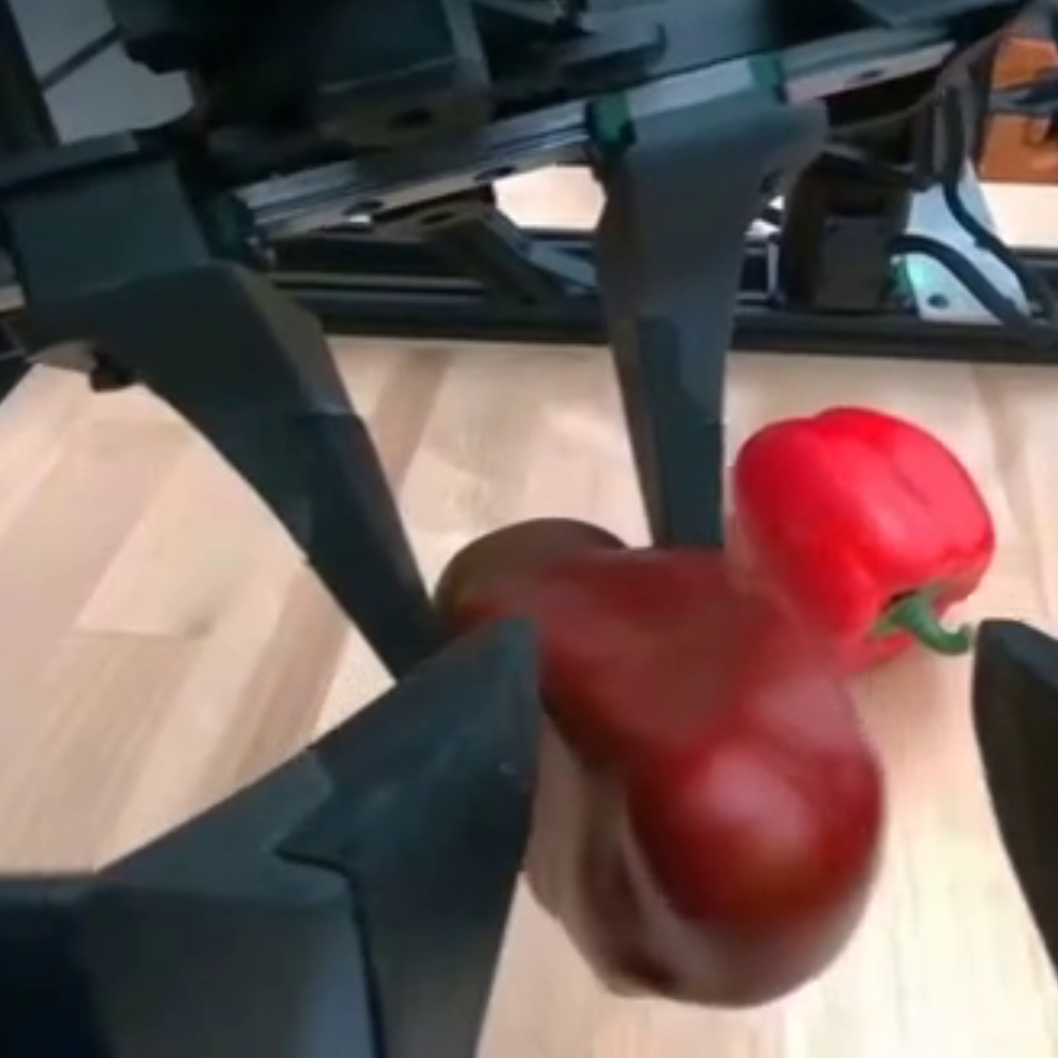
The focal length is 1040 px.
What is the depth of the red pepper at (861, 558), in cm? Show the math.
Actual span ≈ 7.9 cm
Opposite edges: (861, 410), (861, 664)
Span in the image = 664 − 410 = 254 px
Depth = focal length × actual span ÷ span in the image = 1040 × 7.9 ÷ 254 = 32.3 cm
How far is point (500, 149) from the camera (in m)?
0.157
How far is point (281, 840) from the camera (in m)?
0.060
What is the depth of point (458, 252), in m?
0.469
